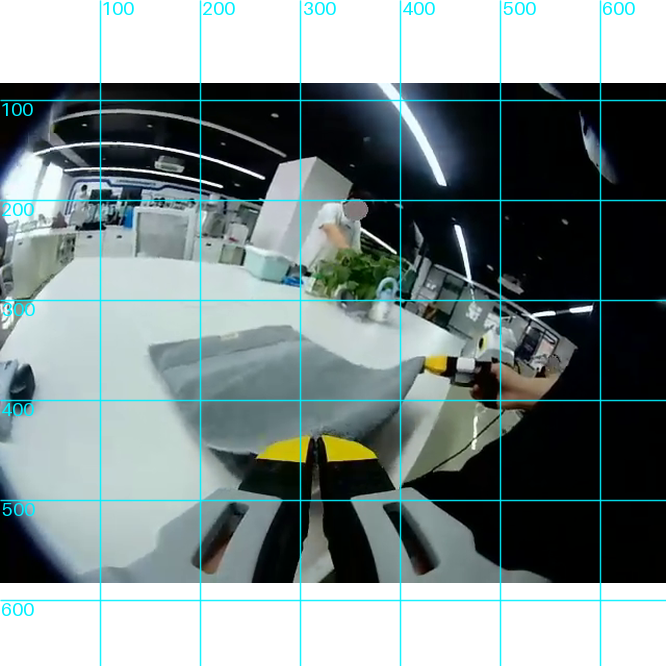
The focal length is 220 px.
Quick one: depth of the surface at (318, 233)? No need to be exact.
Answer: 1664 mm
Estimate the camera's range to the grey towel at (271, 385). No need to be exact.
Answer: 305 mm
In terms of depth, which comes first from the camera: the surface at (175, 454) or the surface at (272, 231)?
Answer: The surface at (175, 454)
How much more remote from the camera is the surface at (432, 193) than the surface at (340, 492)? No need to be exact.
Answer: 2757 mm
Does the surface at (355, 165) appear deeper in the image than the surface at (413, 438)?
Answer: Yes
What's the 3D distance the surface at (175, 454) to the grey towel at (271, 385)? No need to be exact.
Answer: 171 mm
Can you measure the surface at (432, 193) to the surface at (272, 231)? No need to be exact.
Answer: 2845 mm
